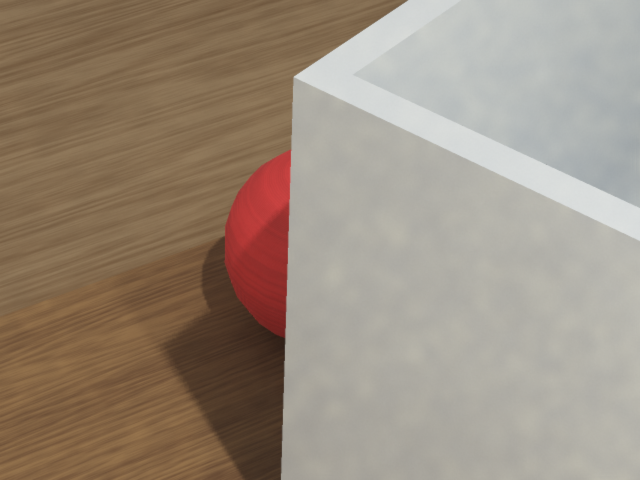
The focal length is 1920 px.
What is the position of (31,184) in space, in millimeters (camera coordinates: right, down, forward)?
(-339, -65, 2257)

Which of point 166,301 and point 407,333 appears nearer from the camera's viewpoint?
point 407,333

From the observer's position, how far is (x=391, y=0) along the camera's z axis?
2607mm

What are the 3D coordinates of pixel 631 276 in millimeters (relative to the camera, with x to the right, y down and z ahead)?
(73, 9, 453)

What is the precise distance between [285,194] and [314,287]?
4.32 inches

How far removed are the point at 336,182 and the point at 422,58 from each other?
0.05m

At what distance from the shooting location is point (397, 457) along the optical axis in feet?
1.78

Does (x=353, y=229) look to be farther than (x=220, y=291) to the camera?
No

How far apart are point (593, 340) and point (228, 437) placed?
0.19m

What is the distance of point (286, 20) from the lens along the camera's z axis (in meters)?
2.56

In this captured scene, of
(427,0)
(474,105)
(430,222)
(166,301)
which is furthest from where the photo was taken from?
(166,301)

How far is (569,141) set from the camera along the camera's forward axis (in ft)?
2.06

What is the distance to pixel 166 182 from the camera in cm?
226.9

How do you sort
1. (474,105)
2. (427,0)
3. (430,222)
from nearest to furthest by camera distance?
(430,222)
(427,0)
(474,105)

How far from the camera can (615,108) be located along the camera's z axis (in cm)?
64.7

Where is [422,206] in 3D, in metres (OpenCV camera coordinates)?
(0.026, -0.008, 0.487)

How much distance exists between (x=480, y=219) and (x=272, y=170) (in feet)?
0.60

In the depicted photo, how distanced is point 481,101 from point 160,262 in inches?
7.22

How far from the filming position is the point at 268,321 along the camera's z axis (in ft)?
2.13

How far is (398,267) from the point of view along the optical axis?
0.50m

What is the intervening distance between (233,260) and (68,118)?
68.77 inches

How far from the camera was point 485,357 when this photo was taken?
1.640 feet
